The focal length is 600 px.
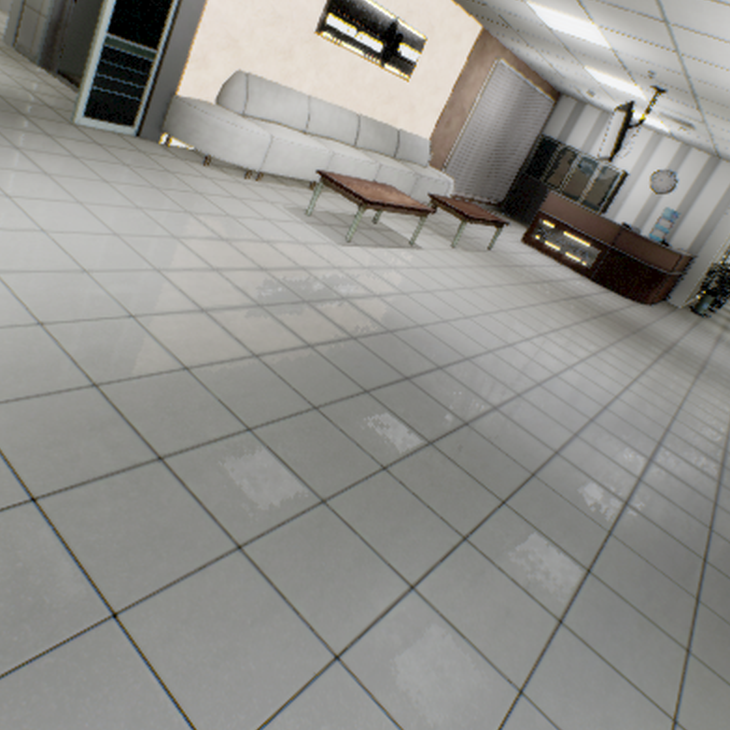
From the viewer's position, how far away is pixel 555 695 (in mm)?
2349

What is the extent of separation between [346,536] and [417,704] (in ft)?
2.19

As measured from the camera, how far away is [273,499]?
8.37 feet

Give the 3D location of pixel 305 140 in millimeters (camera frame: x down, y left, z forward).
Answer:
(-2908, 767, 7359)

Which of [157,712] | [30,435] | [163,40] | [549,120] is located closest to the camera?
[157,712]

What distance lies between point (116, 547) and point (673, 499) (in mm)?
3717

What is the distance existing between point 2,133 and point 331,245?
306cm

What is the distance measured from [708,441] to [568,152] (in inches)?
402

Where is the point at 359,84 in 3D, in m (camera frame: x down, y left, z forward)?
(-4.31, 0.08, 8.64)

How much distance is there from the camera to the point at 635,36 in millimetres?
6311

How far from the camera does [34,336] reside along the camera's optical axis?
108 inches

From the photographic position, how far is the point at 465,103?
11.2 metres

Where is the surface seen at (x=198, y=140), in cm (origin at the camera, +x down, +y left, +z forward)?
(-255, 188, 646)

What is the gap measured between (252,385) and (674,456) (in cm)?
370

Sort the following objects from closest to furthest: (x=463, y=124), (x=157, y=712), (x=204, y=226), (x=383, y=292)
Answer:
(x=157, y=712)
(x=204, y=226)
(x=383, y=292)
(x=463, y=124)

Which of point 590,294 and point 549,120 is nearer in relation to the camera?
point 590,294

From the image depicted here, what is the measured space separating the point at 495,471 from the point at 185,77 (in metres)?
5.59

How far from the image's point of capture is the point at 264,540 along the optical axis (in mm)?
2346

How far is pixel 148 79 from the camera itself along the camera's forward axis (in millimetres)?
6205

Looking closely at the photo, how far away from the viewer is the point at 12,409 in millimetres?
2329

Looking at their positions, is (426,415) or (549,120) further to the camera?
(549,120)

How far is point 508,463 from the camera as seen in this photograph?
3697 millimetres

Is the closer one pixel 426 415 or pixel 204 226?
pixel 426 415
